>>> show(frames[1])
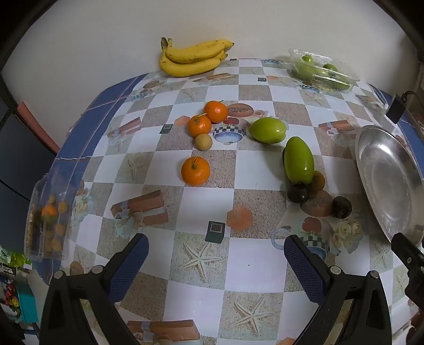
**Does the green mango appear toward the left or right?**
right

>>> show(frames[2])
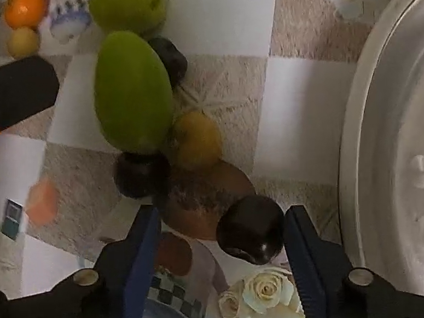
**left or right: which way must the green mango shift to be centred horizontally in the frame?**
right

